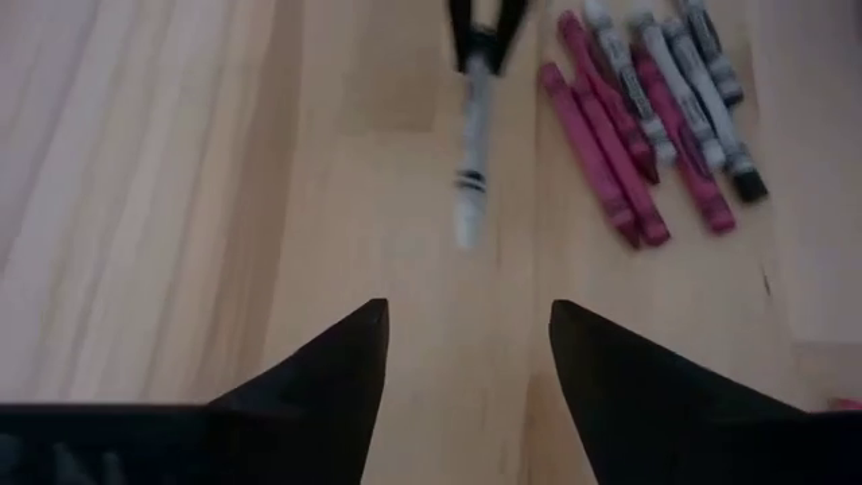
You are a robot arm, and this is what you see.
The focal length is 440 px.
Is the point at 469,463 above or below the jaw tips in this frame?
below

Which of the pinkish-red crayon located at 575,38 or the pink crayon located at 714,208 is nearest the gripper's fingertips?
the pink crayon

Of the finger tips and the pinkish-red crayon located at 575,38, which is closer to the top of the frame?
the pinkish-red crayon located at 575,38

